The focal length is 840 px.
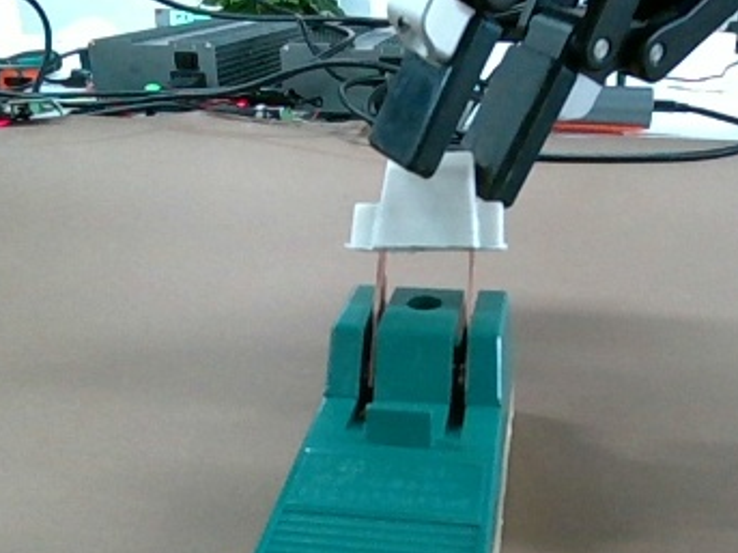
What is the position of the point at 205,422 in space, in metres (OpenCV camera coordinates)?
(-0.049, 0.045, 0.254)

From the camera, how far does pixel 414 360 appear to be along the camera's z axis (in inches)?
7.60

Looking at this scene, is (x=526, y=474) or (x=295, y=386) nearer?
(x=526, y=474)

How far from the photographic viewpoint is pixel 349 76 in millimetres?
687

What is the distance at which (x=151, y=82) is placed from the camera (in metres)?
0.750

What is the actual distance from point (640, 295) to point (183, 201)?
0.260 metres

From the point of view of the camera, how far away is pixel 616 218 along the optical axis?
42.6 cm

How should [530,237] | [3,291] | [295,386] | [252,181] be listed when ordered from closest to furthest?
[295,386], [3,291], [530,237], [252,181]

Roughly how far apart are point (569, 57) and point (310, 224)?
8.91 inches

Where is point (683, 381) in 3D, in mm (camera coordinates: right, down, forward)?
(103, 34, 265)

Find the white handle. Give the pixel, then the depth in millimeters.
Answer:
[429, 224], 205 millimeters

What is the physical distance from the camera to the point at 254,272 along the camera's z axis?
1.218 feet

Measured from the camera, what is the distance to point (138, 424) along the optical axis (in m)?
0.255

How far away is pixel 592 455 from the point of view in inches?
8.99

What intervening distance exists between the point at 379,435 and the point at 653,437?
0.097 meters

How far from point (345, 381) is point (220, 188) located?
318 mm

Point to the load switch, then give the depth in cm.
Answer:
(381, 541), 15.3 cm

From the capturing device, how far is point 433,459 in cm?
17.5

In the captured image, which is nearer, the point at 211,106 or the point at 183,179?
the point at 183,179
